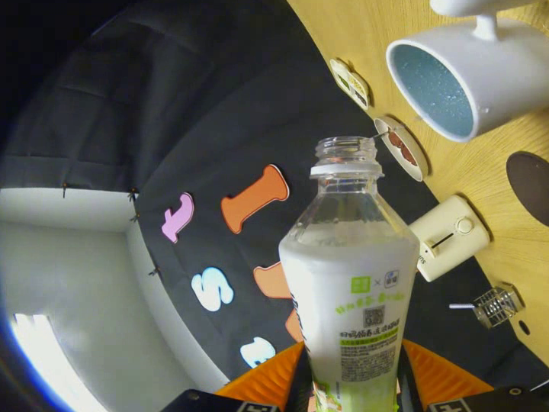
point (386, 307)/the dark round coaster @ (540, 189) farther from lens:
the dark round coaster @ (540, 189)
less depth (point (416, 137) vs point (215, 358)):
point (416, 137)
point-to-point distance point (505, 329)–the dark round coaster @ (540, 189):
26 inches
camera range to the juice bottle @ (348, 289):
3 inches
